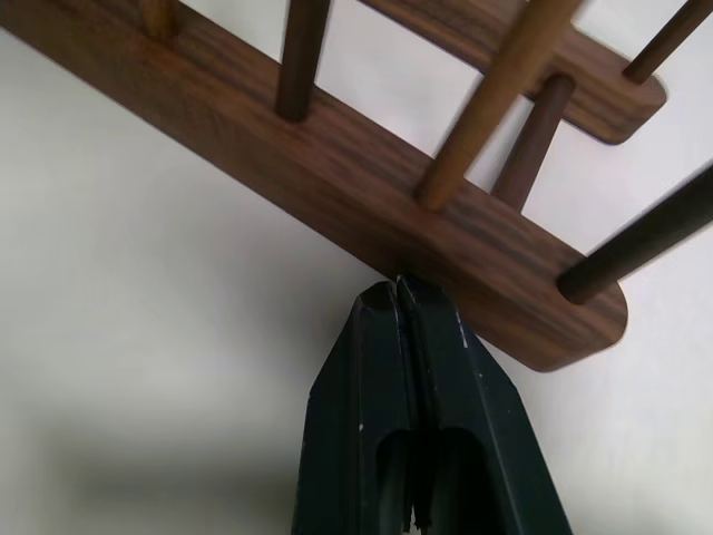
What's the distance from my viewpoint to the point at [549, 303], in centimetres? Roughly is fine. about 9 cm
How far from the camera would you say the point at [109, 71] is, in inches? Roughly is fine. about 4 in
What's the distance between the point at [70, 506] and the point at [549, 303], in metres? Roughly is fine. about 0.10 m
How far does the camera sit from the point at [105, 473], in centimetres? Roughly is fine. about 8 cm
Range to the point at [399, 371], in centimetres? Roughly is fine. about 6 cm
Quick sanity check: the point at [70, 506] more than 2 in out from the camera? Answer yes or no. yes
